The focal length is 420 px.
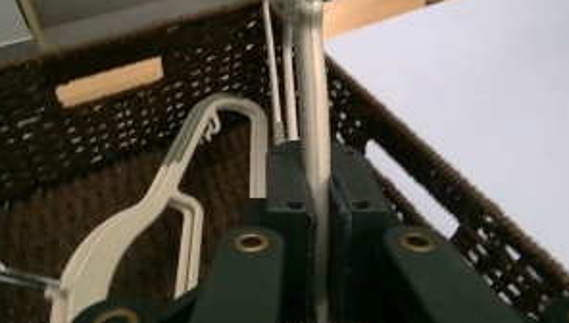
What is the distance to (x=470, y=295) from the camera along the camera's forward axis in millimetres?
60

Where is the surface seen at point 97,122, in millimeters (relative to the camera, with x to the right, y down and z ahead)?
(-145, -31, 317)

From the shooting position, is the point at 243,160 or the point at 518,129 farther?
the point at 518,129

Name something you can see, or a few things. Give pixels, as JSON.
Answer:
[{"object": "cream hanger", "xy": [314, 95]}]

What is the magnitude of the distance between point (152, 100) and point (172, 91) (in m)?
0.018

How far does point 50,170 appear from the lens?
12.67 inches

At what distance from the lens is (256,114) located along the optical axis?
387 mm

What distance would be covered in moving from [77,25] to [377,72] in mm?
1325

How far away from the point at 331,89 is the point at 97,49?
0.164m

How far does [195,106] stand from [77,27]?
1.335 metres

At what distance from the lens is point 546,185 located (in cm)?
39.7

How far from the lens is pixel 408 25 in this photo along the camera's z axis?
54.9 centimetres

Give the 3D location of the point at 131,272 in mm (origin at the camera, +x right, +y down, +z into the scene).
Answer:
(-110, 79, 296)

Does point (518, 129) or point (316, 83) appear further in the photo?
point (518, 129)

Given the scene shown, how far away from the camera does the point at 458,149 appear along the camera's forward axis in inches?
16.38

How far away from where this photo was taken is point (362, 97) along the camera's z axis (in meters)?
0.267

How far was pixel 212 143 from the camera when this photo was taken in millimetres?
376

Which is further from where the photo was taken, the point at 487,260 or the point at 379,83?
the point at 379,83
